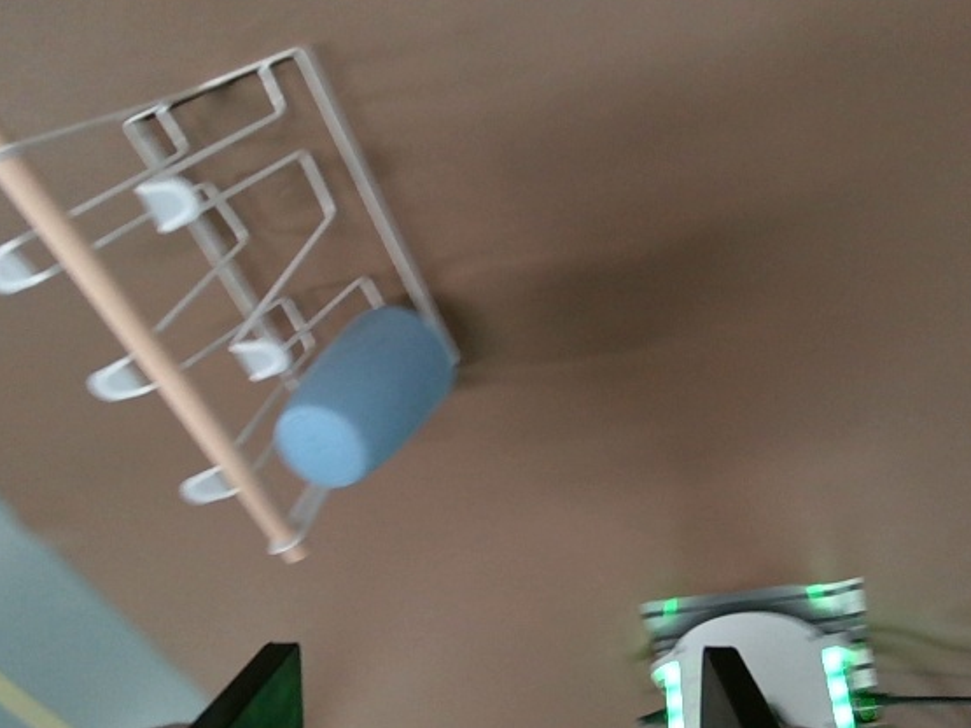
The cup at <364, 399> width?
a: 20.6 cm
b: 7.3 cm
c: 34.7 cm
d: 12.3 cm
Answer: b
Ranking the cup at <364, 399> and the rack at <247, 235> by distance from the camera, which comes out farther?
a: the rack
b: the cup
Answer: a
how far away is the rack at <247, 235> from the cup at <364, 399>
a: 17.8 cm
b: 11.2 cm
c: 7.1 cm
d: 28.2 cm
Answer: a
